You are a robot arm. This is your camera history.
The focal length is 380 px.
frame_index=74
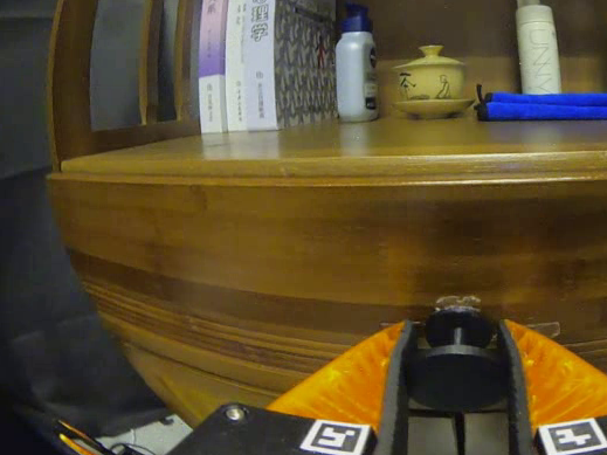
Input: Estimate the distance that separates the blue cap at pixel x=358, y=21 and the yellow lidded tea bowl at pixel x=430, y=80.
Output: 10.5 centimeters
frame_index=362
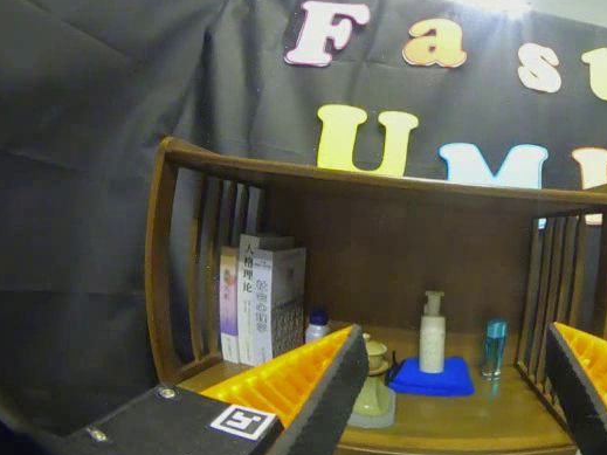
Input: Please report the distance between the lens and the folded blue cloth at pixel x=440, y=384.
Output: 55.8 centimeters
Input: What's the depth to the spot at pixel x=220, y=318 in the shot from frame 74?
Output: 20.1 centimeters
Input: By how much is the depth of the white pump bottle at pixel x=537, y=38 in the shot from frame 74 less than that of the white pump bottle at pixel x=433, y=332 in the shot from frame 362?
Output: 33.9 centimeters
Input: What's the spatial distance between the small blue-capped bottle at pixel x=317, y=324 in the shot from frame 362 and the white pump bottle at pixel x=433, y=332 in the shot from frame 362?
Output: 20.0 centimeters
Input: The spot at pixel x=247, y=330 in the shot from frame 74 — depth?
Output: 19.5 centimeters
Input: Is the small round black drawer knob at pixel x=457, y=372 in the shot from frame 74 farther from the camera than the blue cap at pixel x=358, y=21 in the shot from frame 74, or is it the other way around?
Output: The blue cap
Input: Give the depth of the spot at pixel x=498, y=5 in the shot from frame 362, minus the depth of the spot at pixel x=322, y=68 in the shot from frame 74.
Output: 68.0 centimeters
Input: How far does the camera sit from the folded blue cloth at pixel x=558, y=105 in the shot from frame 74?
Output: 24.2 centimeters
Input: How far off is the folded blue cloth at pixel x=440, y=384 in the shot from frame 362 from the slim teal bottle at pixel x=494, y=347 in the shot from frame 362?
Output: 12.6 centimeters
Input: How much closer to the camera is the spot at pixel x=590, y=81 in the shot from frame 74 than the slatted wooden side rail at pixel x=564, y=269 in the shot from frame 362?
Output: 11.0 centimeters
